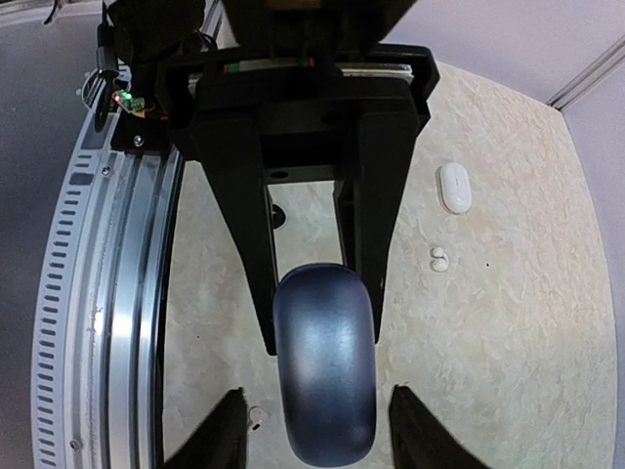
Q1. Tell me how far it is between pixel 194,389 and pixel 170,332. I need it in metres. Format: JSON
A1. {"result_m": 0.055}

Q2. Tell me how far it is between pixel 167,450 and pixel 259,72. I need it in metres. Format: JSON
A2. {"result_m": 0.304}

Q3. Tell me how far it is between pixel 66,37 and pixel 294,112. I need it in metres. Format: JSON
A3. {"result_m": 0.500}

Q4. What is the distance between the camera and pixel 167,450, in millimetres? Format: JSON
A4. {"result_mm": 235}

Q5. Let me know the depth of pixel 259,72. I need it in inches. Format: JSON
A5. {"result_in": 3.8}

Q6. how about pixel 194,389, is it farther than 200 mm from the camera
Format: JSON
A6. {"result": true}

